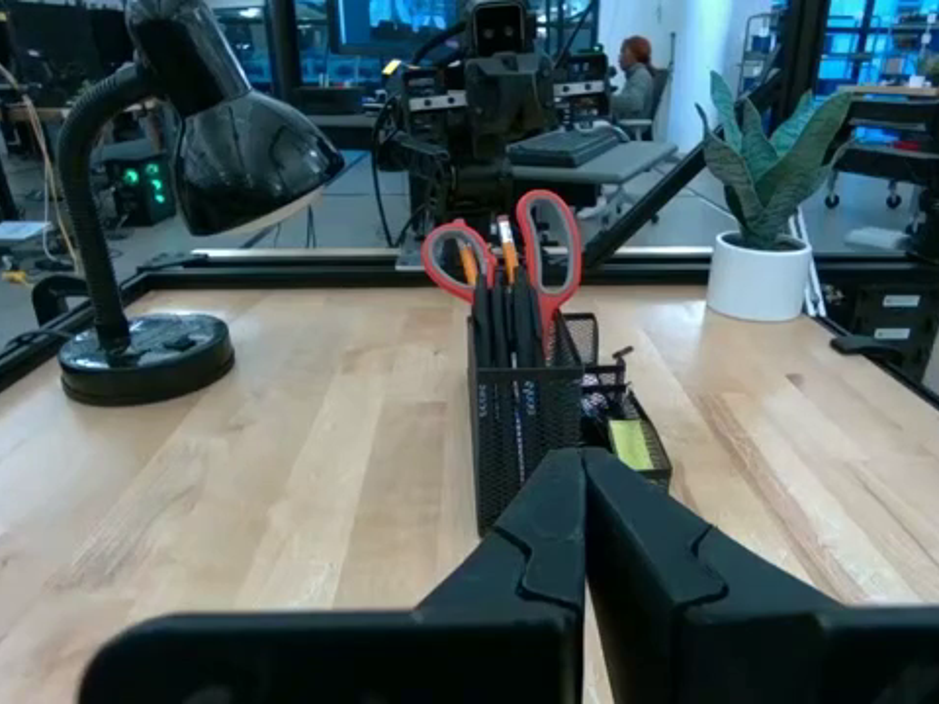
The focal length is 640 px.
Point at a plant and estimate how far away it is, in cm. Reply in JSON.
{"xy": [773, 169], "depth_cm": 60.6}
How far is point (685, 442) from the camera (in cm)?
43.9
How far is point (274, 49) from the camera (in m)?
1.385
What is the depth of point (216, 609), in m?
0.300
